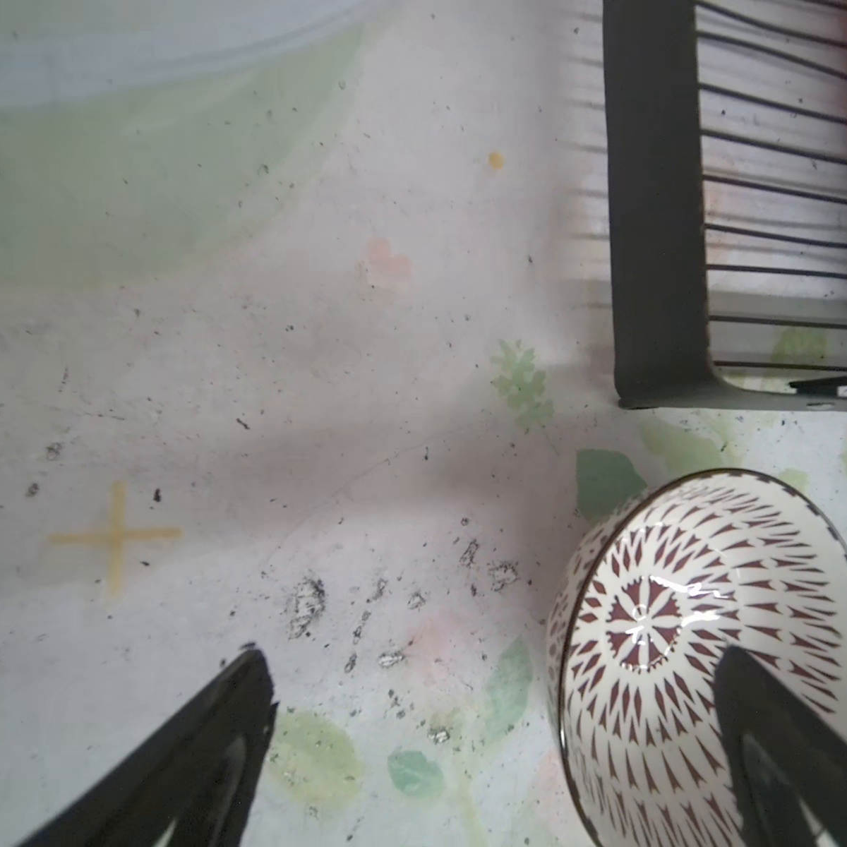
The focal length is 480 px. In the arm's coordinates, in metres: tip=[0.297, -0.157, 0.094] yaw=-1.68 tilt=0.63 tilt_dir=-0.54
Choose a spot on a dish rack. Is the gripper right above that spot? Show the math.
Dish rack: pixel (769, 236)
Where the gripper would land: (424, 581)
Error right in the image ≈ 0.158 m
Error up in the image ≈ 0.138 m
Image right, in the arm's axes = (cos(yaw), sin(yaw)) = (cos(-1.68), sin(-1.68)) = (-0.109, -0.994)
Image up, in the arm's axes = (-sin(yaw), cos(yaw)) = (0.994, -0.109)
Move = error right × image right + error up × image up = 0.158 × (-0.109, -0.994) + 0.138 × (0.994, -0.109) = (0.120, -0.172) m
Target = tip + move = (0.297, -0.157) + (0.120, -0.172) = (0.417, -0.329) m
Distance to move = √(0.120² + (-0.172)²) = 0.210 m
Lined up (within 0.02 m)? 0.210 ≥ 0.02, so no
